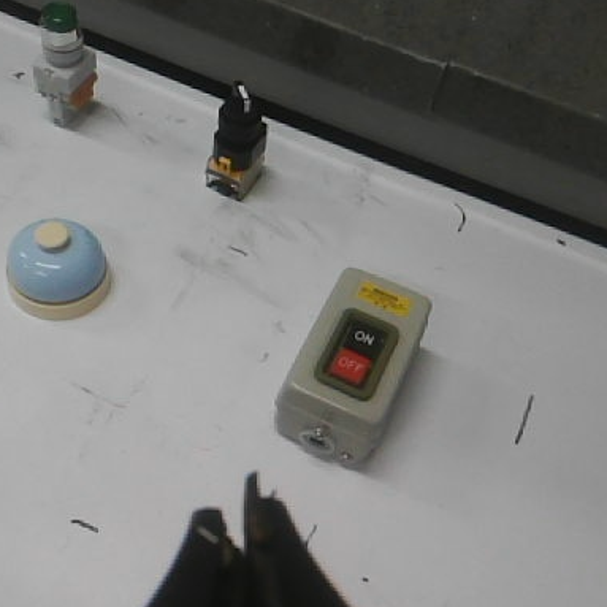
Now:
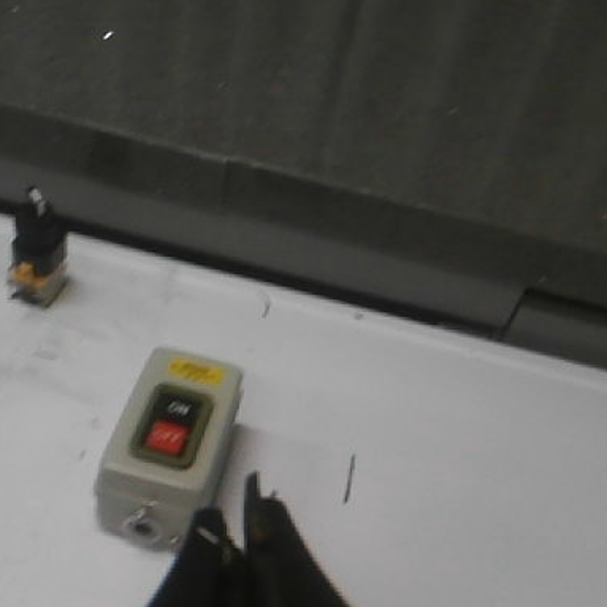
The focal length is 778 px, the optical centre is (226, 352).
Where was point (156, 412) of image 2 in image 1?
[342, 338]
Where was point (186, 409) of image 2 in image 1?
[371, 339]
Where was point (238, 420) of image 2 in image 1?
[420, 346]
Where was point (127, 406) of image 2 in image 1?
[316, 326]
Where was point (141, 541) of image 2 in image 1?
[315, 450]
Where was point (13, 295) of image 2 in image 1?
[210, 183]
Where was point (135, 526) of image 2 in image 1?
[310, 439]
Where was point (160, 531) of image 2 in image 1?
[333, 447]
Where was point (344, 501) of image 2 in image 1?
[516, 441]
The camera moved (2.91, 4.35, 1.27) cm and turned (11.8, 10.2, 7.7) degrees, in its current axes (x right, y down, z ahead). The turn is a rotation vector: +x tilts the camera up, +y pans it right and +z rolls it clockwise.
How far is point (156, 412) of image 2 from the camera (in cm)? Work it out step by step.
Match in image 1: (342, 338)
Lens distortion: small
Corrected for the turn = (342, 338) rotated by (-11.8, -10.2, -7.7) degrees = (211, 493)
Parallax in y = 493 - 412 = 81 px
Pixels from centre = 493 - 352 = 141 px
Depth = (focal length * move down - pixels from centre * move ahead) / parallax = (778 * 4.35 - 141 * 1.27) / 81 = (3384.3 - 179.07) / 81 = 3205.23 / 81 = 39.6 cm
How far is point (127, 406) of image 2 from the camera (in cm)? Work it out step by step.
Match in image 1: (316, 326)
Lens distortion: small
Corrected for the turn = (316, 326) rotated by (-11.8, -10.2, -7.7) degrees = (184, 485)
Parallax in y = 485 - 406 = 79 px
Pixels from centre = 485 - 352 = 133 px
Depth = (focal length * move down - pixels from centre * move ahead) / parallax = (778 * 4.35 - 133 * 1.27) / 79 = (3384.3 - 168.91) / 79 = 3215.39 / 79 = 40.7 cm
